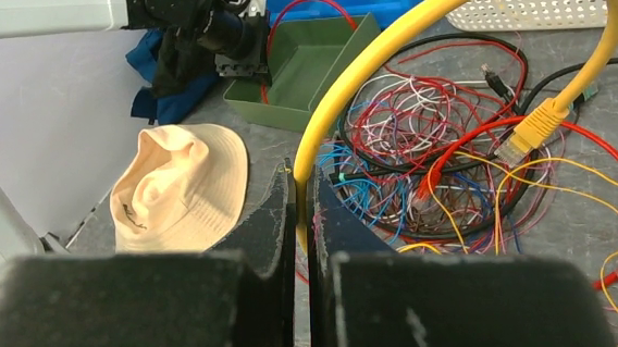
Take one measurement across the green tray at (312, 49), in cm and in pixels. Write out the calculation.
True span: about 21.7 cm
Opposite edges: (254, 123), (337, 17)
Span in the image = sqrt((337 - 254)^2 + (123 - 17)^2) = 135 px
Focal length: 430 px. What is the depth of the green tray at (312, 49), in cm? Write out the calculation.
Depth = focal length * true span / span in the image = 430 * 21.7 / 135 = 69.1 cm
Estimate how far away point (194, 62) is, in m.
0.74
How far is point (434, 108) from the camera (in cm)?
51.4
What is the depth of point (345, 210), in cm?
10.1
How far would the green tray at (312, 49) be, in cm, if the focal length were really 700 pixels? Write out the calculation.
Depth = focal length * true span / span in the image = 700 * 21.7 / 135 = 112.5 cm
